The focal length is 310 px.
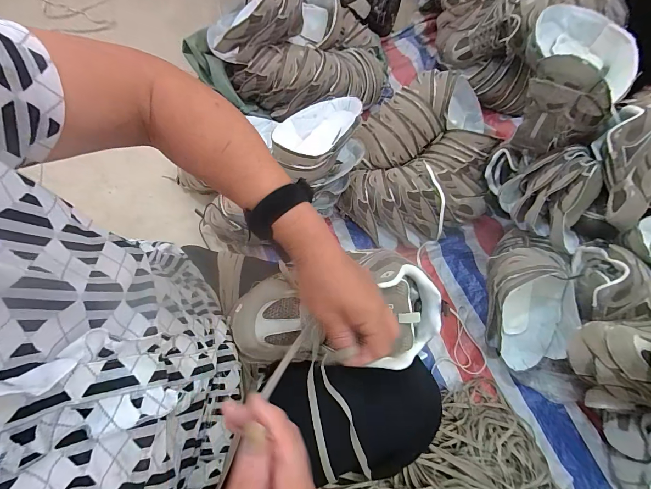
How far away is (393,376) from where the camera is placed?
39.5cm

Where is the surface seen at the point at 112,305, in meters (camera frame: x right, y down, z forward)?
(-0.151, 0.043, 0.221)

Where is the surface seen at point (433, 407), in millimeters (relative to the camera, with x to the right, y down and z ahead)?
(134, 202, 388)

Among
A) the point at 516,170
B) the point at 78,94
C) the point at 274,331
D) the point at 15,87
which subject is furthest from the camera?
the point at 516,170

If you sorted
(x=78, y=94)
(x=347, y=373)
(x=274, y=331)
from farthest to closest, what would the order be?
(x=347, y=373), (x=274, y=331), (x=78, y=94)

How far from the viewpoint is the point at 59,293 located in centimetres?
18.4

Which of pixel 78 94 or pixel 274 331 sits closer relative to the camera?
pixel 78 94

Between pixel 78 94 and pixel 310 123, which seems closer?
pixel 78 94

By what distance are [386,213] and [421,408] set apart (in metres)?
0.503

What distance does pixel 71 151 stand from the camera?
0.241 meters

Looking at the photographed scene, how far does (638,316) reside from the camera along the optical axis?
598mm

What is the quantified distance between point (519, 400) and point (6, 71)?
98.0 centimetres

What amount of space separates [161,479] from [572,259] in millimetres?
787

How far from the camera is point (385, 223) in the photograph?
830 mm

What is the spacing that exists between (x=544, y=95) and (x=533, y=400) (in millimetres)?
684

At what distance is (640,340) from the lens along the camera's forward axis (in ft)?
1.751

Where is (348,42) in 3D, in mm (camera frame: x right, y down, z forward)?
(71, -634, 979)

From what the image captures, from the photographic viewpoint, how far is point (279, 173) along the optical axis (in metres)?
0.278

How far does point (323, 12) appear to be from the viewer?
0.916m

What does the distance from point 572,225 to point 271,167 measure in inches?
32.80

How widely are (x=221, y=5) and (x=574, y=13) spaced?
1.257m

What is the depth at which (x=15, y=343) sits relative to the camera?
0.545 ft

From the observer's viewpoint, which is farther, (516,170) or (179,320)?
(516,170)
